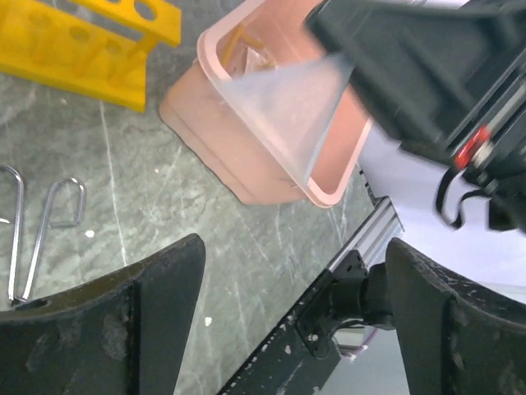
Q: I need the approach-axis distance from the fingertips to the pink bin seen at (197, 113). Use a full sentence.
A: Looking down the gripper's axis, the fingertips are behind the pink bin seen at (197, 113) by 8.5 in.
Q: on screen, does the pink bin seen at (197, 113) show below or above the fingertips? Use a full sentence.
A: In the frame, the pink bin seen at (197, 113) is above the fingertips.
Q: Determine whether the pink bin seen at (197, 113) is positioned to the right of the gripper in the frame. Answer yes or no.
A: no
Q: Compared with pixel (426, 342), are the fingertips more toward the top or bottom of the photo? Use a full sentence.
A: The fingertips are closer to the top edge than pixel (426, 342).
